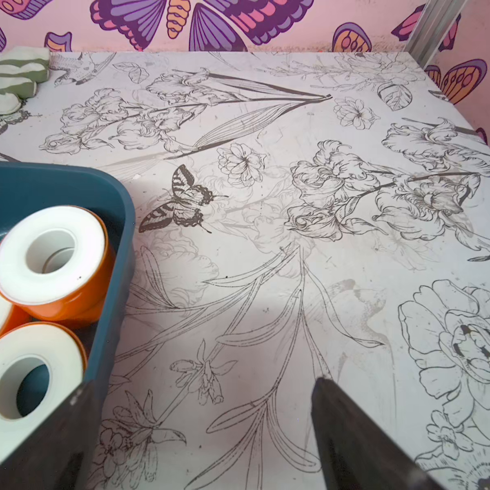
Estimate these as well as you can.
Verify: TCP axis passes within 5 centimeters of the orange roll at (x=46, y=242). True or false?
False

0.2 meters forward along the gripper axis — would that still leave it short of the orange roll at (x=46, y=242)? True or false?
False

